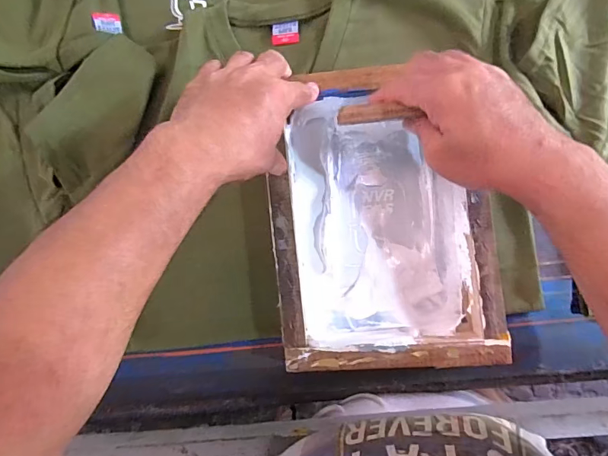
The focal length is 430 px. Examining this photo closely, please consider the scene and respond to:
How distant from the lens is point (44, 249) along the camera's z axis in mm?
259

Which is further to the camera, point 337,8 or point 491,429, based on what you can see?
point 337,8

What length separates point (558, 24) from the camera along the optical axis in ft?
1.439

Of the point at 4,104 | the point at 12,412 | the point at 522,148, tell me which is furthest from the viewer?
the point at 4,104

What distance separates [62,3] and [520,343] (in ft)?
2.084

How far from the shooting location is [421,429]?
372 mm

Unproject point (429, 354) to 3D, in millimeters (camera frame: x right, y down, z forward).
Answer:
(123, 124, 418)

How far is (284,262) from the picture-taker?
0.439m

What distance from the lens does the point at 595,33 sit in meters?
0.443

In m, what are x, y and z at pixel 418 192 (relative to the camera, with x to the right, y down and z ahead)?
(0.126, -0.039, 0.470)

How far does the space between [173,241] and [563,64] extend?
42.4cm

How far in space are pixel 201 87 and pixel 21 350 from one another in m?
0.231

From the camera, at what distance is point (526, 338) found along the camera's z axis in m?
0.462

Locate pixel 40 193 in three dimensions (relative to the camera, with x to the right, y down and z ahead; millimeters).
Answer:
(-314, -41, 507)

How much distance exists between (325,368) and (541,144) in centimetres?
27.9

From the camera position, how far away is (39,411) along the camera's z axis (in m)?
0.234

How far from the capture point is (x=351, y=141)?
0.478 meters

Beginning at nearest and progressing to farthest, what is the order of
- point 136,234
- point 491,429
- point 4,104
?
point 136,234, point 491,429, point 4,104

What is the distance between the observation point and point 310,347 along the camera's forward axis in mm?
432

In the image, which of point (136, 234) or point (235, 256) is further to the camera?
point (235, 256)

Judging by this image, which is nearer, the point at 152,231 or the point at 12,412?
the point at 12,412

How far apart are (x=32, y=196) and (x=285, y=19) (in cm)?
36.1

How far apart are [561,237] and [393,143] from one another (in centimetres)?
21.2
